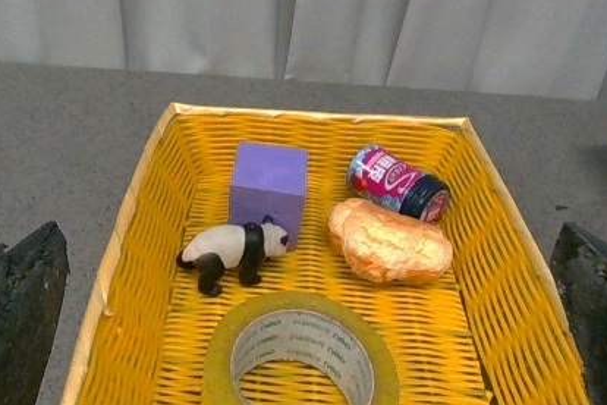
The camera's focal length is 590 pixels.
- Would pushing the golden-brown bread roll at pixel (386, 244) toward the gripper mean moving it leftward in the camera's view?
A. yes
B. no
- A.
- Would taping a card over the right half of the image leave the yellow tray at pixel (493, 393) mostly uncovered?
A. yes
B. no
- B.
